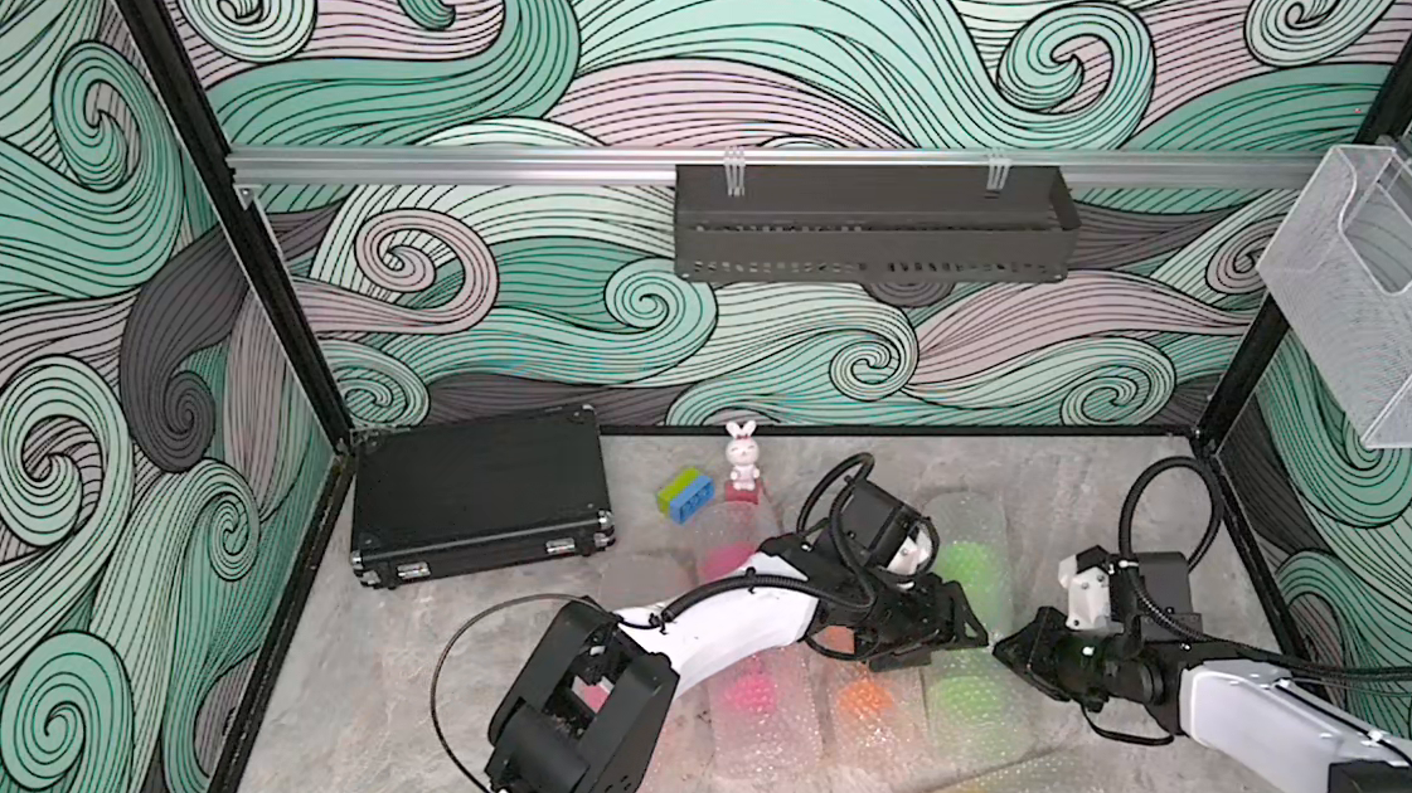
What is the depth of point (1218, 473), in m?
1.259
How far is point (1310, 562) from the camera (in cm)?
107.5
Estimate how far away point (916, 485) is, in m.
1.183
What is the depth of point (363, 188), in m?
1.009
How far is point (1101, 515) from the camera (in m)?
1.168
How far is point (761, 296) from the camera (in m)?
1.117
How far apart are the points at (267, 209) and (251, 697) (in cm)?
55.2
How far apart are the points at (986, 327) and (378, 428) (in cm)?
83.3
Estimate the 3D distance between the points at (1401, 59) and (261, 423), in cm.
127.1
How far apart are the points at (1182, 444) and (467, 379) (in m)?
0.953
